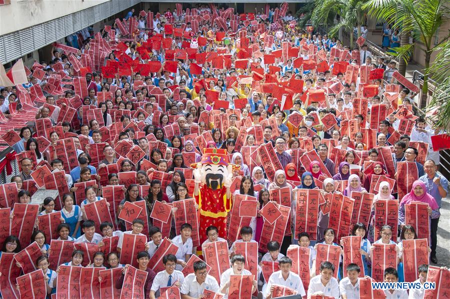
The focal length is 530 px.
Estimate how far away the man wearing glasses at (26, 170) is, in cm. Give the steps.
Opposite edges: (26, 157), (26, 180)
Physical size ≈ 34.9 cm
Size in pixels = 180 − 157 = 23 px
Distance = focal length × physical size ÷ size in pixels = 530 × 34.9 ÷ 23 = 804.2 cm
